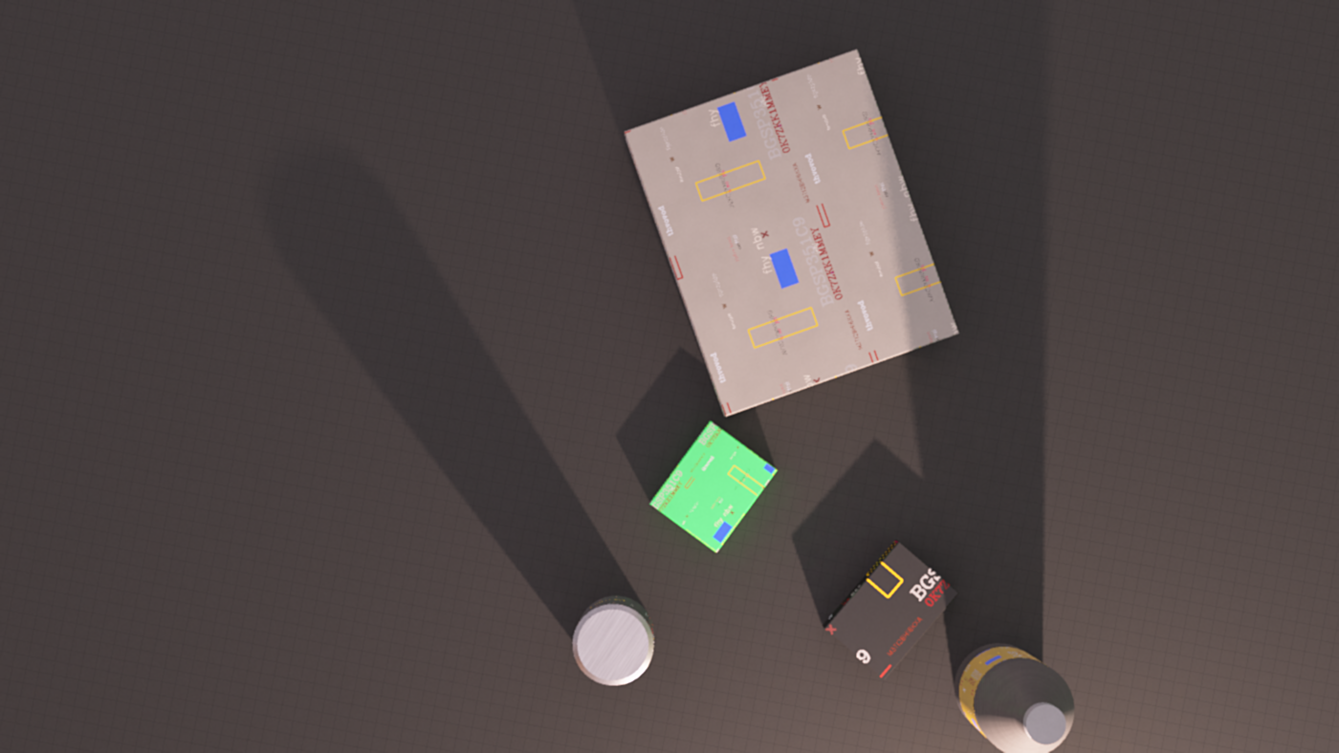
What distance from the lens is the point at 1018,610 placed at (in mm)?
2377

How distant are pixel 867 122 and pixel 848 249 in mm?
108

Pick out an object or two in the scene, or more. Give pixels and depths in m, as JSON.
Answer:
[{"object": "can", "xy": [614, 640], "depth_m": 2.255}]

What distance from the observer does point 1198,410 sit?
2.380 meters

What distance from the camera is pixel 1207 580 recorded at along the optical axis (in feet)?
7.799

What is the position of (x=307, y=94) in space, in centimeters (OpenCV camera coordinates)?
(-31.2, -24.3, 238.6)

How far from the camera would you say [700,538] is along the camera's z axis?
2.353 m

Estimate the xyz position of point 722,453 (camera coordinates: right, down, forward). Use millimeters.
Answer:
(45, 65, 2355)

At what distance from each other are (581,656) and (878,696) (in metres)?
0.282

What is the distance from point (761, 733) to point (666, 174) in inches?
19.11

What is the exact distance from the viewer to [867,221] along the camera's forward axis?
2321mm

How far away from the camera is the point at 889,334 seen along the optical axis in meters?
2.319

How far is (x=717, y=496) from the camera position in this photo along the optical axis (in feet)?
7.723

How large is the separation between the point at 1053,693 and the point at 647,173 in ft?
1.803

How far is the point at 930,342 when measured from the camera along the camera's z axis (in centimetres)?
231.9
